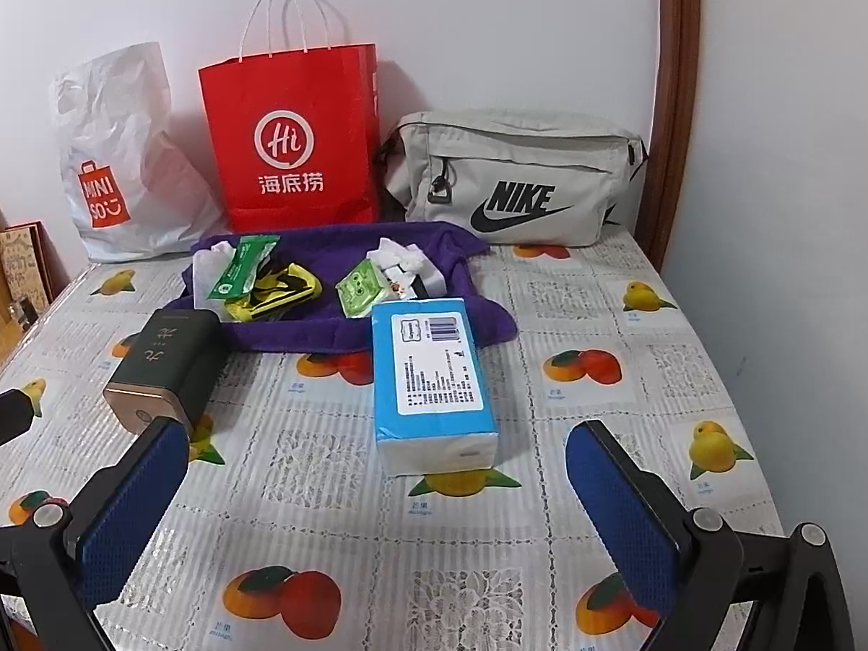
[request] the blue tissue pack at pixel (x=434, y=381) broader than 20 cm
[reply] no
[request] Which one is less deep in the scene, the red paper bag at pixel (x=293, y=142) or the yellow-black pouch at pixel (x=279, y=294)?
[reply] The yellow-black pouch is nearer the lens.
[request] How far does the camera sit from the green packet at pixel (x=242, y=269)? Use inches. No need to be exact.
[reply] Roughly 20 in.
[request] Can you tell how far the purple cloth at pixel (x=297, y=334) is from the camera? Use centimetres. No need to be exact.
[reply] Close to 44 cm.
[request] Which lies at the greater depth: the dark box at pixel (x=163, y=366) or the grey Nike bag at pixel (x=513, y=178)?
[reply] I think the grey Nike bag.
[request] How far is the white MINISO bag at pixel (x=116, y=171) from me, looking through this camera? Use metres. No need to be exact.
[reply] It's 0.52 m away.
